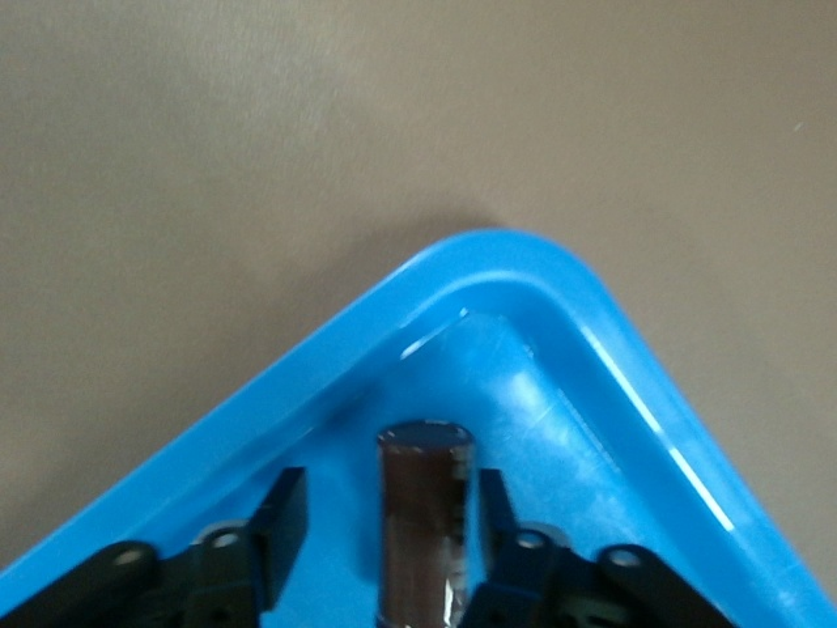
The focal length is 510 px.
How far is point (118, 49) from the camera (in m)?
0.15
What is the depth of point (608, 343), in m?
0.14
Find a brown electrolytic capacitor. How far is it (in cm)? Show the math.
Pixel: (425, 454)
Edges: (381, 524), (462, 525)
Size in pixels = sqrt((462 - 381)**2 + (525 - 524)**2) = 81 px
True size ~ 2.3 cm
Depth = focal length * true size / size in pixels = 510 * 2.3 / 81 = 14.5 cm
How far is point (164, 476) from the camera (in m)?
0.13
